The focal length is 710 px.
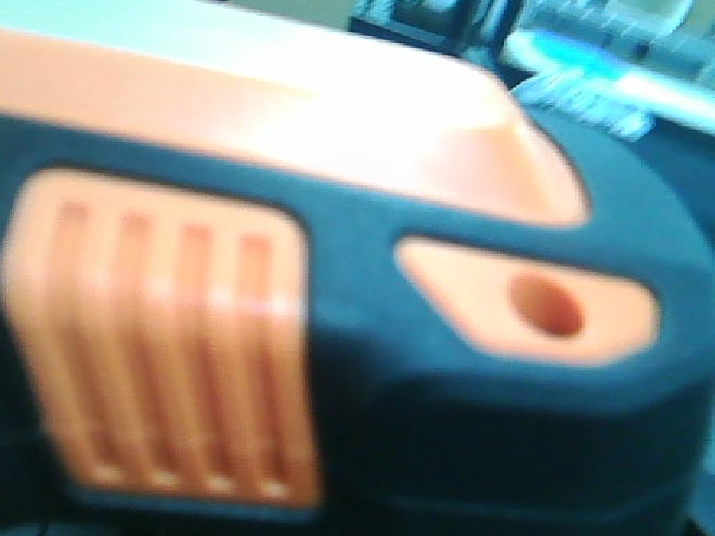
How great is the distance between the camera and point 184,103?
0.203 feet

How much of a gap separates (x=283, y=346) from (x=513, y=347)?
17 mm

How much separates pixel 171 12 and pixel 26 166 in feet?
0.121

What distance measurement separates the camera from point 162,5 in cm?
8.6

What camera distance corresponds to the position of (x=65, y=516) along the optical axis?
5.9 centimetres

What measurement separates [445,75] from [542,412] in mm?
43

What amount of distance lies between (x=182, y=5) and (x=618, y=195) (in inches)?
2.20

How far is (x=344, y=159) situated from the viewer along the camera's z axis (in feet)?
0.201

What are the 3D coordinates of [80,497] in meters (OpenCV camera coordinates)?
(-0.022, 0.018, 0.058)

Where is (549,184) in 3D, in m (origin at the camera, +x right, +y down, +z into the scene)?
(0.018, -0.008, 0.066)

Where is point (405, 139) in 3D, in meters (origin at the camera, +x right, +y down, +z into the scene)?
(0.004, -0.012, 0.066)

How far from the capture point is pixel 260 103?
2.56 inches

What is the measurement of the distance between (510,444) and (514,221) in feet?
0.061

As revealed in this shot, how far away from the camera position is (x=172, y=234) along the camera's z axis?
53mm

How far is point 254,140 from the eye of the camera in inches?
2.39

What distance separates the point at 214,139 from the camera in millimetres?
59

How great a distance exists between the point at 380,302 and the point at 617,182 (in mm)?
31

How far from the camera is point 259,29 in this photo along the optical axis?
8.4 cm
